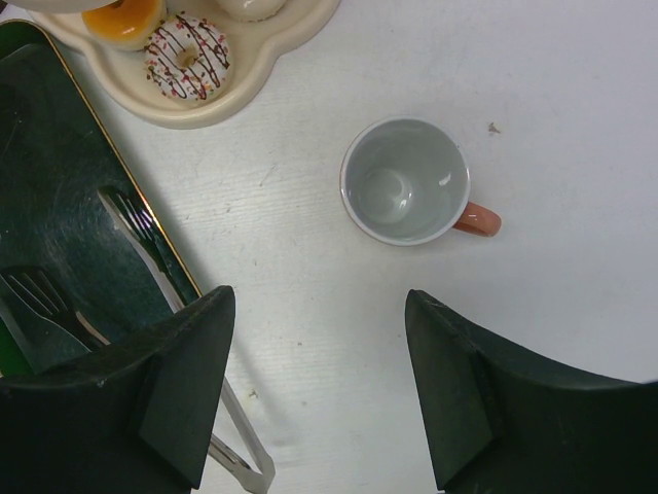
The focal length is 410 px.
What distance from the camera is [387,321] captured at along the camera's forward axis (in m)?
0.354

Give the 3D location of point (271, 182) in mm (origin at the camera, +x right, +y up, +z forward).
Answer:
(-48, 55, 353)

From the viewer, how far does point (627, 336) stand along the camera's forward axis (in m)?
0.351

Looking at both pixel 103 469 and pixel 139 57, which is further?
pixel 139 57

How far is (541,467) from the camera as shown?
6.2 cm

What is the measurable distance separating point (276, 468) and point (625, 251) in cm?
36.2

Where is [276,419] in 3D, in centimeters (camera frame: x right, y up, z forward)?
(-4.5, -15.4, 35.7)

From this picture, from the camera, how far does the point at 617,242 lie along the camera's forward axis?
34.9 centimetres

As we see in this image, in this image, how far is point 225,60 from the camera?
1.055 feet

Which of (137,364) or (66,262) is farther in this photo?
(66,262)

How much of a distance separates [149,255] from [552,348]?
0.349m

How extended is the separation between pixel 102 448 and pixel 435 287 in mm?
318

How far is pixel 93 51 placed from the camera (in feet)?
1.104

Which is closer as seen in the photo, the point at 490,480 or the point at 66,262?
the point at 490,480

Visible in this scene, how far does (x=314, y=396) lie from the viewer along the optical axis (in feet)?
1.168

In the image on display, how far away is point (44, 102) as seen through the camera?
349mm

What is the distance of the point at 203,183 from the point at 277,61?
0.124 metres

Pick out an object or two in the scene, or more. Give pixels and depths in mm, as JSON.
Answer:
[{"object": "sprinkled donut", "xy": [187, 59], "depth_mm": 322}]
